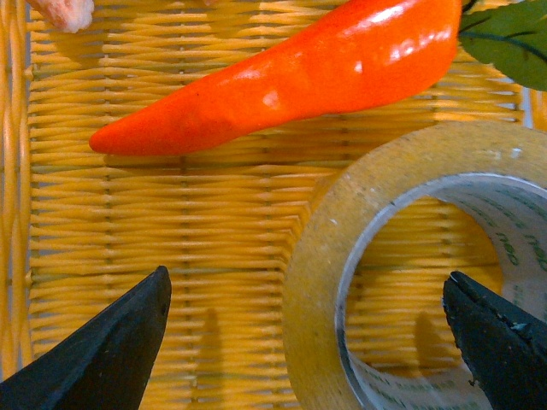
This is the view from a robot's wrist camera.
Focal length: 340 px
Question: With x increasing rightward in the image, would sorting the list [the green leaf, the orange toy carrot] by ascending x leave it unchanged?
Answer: no

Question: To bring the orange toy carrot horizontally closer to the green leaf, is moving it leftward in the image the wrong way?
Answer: yes

